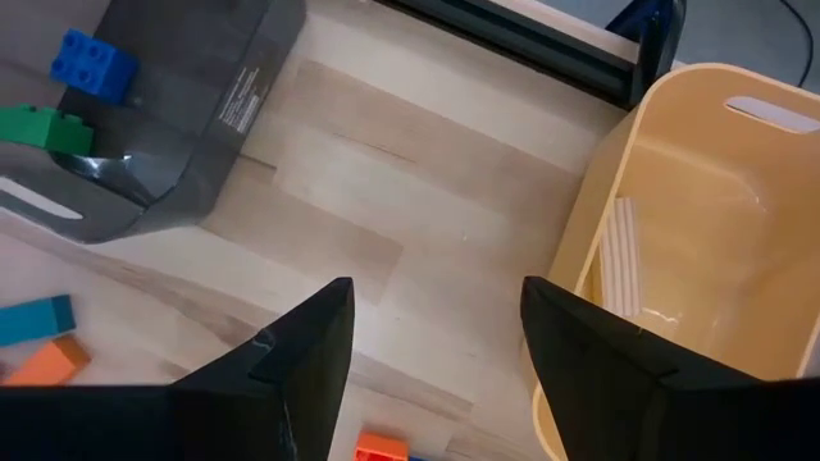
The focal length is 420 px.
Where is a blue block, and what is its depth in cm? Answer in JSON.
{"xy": [92, 65], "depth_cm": 25.2}
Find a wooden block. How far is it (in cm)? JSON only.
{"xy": [60, 357], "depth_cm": 25.9}
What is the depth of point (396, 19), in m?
0.275
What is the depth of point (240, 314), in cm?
27.2
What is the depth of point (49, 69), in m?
0.276
